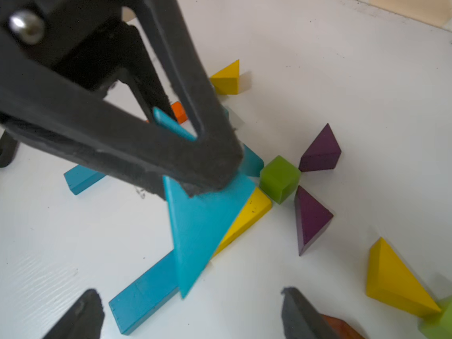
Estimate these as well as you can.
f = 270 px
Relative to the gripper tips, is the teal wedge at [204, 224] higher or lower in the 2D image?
Higher
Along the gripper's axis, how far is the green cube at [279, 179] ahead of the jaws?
6.8 in
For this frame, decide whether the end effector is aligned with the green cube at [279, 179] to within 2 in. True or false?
False
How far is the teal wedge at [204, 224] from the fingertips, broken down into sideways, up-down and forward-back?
0.2 in right / 1.1 in up / 0.3 in forward
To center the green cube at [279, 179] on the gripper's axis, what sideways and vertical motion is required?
3.7 in right / 2.3 in down
